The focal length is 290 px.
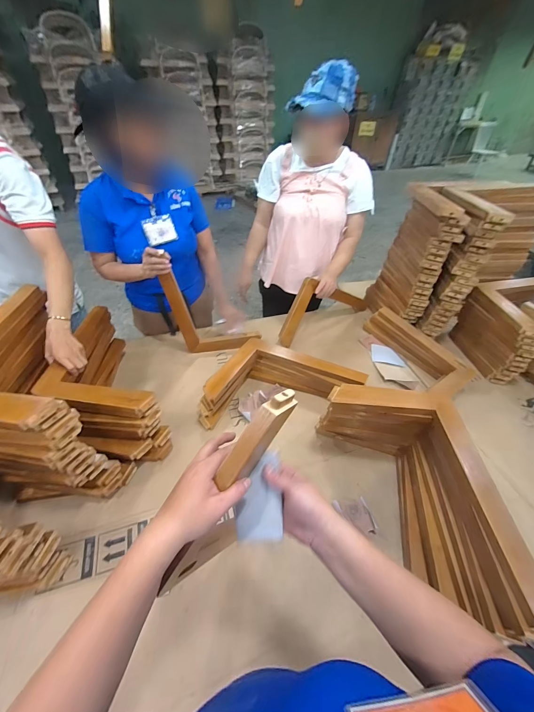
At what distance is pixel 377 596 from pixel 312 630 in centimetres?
44.5

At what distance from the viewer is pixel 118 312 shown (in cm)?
250.3

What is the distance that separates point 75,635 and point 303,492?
27.5 centimetres

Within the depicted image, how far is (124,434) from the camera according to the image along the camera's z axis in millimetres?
824

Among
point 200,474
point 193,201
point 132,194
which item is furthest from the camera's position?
point 193,201

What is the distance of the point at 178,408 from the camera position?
39.83 inches

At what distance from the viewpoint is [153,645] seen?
617 millimetres

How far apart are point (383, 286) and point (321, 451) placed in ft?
2.727

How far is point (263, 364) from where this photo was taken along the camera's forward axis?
3.587ft

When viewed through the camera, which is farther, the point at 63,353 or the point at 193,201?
the point at 193,201

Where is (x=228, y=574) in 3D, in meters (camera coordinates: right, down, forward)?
(-0.092, 0.527, 0.690)

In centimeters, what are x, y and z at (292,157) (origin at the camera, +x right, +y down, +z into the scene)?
(10.5, -81.3, 117.4)

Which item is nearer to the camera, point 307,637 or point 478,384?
point 307,637

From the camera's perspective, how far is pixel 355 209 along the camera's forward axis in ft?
3.993

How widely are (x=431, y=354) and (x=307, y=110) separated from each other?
98.1cm

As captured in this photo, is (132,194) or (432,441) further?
(132,194)

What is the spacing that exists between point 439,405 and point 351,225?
88.5 cm

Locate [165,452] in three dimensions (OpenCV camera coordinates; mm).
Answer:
(-317, 300, 893)

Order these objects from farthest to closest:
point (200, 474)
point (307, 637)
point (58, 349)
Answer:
point (58, 349)
point (307, 637)
point (200, 474)

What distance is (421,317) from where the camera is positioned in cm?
120.0

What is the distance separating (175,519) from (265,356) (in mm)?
757

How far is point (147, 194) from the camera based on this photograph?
93.9 centimetres

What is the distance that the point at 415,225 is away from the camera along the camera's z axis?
1105 millimetres
